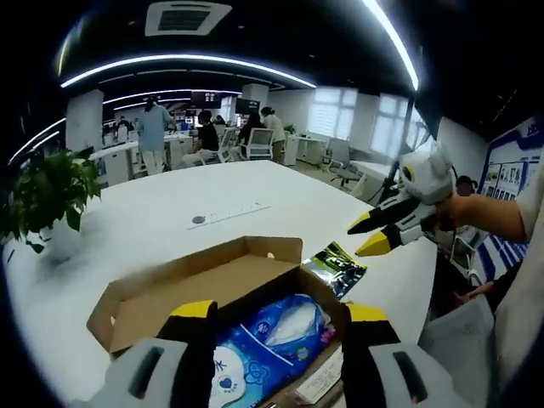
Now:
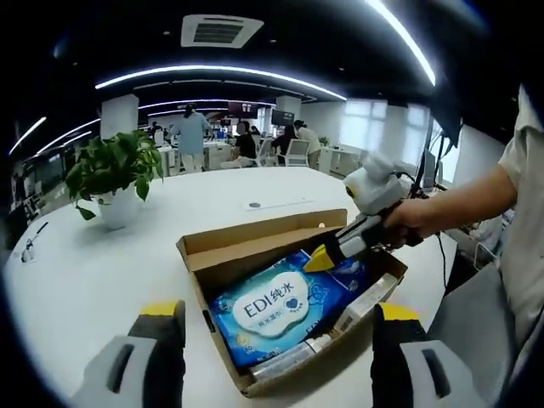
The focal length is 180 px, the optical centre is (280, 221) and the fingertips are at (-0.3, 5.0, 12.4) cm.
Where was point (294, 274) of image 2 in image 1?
[227, 350]
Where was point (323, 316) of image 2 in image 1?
[263, 397]
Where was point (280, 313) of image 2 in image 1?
[214, 394]
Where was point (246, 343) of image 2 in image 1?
out of view
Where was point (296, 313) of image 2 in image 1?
[231, 394]
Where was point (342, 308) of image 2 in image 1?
[287, 388]
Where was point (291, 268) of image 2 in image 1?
[223, 342]
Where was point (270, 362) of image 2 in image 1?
out of view
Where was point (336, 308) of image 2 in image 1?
[278, 388]
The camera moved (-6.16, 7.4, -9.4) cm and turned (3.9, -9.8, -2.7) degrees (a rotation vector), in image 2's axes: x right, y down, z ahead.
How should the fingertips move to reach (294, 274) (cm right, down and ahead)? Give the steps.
In image 1: (227, 350)
Lens distortion: too large to triangulate
Depth by eye: about 25.2 cm
Right of the camera: about 2.1 cm
Down from the camera: about 7.6 cm
From the fingertips = (right, down, depth) - fingertips = (2.1, 7.6, 25.2) - (-0.3, 5.0, 12.4) = (2.4, 2.6, 12.8) cm
Between the fingers? no
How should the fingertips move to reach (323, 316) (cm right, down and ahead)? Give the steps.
In image 1: (263, 397)
Lens distortion: too large to triangulate
Depth by eye: about 21.7 cm
Right of the camera: about 5.9 cm
Down from the camera: about 13.1 cm
From the fingertips = (right, down, depth) - fingertips = (5.9, 13.1, 21.7) - (-0.3, 5.0, 12.4) = (6.2, 8.1, 9.3) cm
Between the fingers? no
